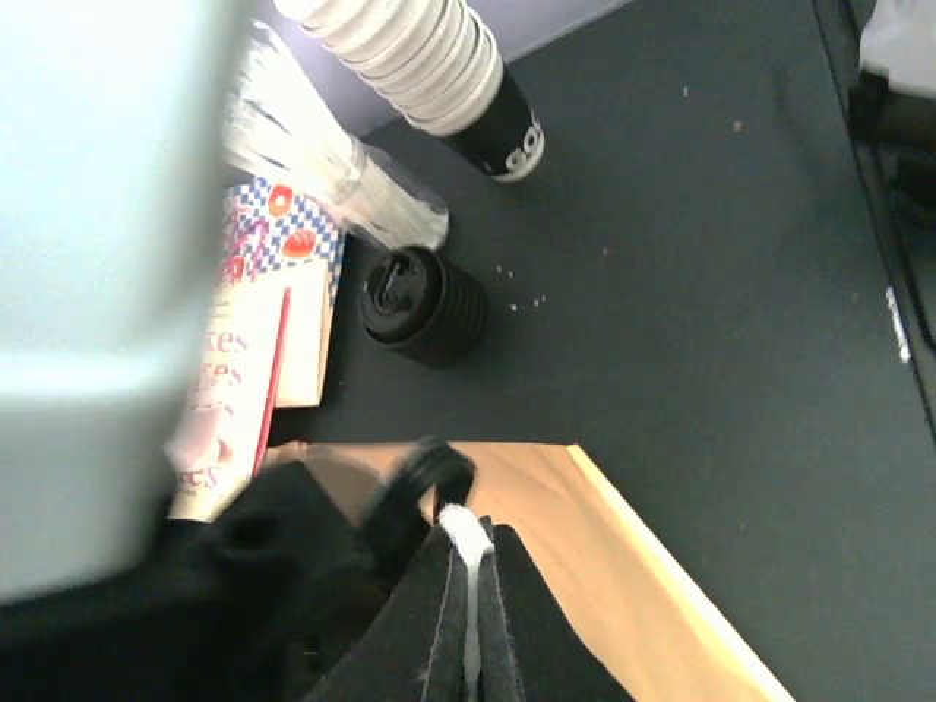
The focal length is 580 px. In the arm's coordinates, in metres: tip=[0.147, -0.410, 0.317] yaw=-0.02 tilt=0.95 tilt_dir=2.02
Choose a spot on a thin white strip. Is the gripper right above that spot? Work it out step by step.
Thin white strip: at (465, 546)
Going straight down, the gripper lands at: (752, 568)
Gap right in the image ≈ 0.008 m (measured in the arm's xy plane; from this camera angle, the point appears left of the landing spot)
Gap up in the image ≈ 0.001 m
Image right, in the arm's axes = (cos(yaw), sin(yaw)) = (cos(-0.02), sin(-0.02)) = (1.000, -0.020)
Image up, in the arm's axes = (-sin(yaw), cos(yaw)) = (0.020, 1.000)
Move = gap right * image right + gap up * image up = 0.008 * (1.000, -0.020) + 0.001 * (0.020, 1.000) = (0.008, 0.001) m
New position = tip + move = (0.147, -0.410) + (0.008, 0.001) = (0.155, -0.409) m
Distance to move = sqrt(0.008^2 + 0.001^2) = 0.008 m
Lined up (within 0.02 m)? 0.008 < 0.02, so yes
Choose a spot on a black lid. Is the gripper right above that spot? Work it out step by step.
Black lid: at (421, 300)
Going straight down, the gripper lands at: (752, 568)
Gap right in the image ≈ -0.190 m
Gap up in the image ≈ 0.190 m
Image right, in the arm's axes = (cos(yaw), sin(yaw)) = (cos(-0.02), sin(-0.02)) = (1.000, -0.020)
Image up, in the arm's axes = (-sin(yaw), cos(yaw)) = (0.020, 1.000)
Move = gap right * image right + gap up * image up = -0.190 * (1.000, -0.020) + 0.190 * (0.020, 1.000) = (-0.186, 0.194) m
New position = tip + move = (0.147, -0.410) + (-0.186, 0.194) = (-0.039, -0.216) m
Distance to move = sqrt((-0.186)^2 + 0.194^2) = 0.269 m
Lined up (within 0.02 m)? 0.269 >= 0.02, so no
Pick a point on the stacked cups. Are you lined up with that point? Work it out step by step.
Stacked cups: at (417, 60)
Going straight down, the gripper lands at: (752, 568)
Gap right in the image ≈ -0.134 m
Gap up in the image ≈ 0.319 m
Image right, in the arm's axes = (cos(yaw), sin(yaw)) = (cos(-0.02), sin(-0.02)) = (1.000, -0.020)
Image up, in the arm's axes = (-sin(yaw), cos(yaw)) = (0.020, 1.000)
Move = gap right * image right + gap up * image up = -0.134 * (1.000, -0.020) + 0.319 * (0.020, 1.000) = (-0.128, 0.322) m
New position = tip + move = (0.147, -0.410) + (-0.128, 0.322) = (0.019, -0.088) m
Distance to move = sqrt((-0.128)^2 + 0.322^2) = 0.347 m
Lined up (within 0.02 m)? 0.347 >= 0.02, so no
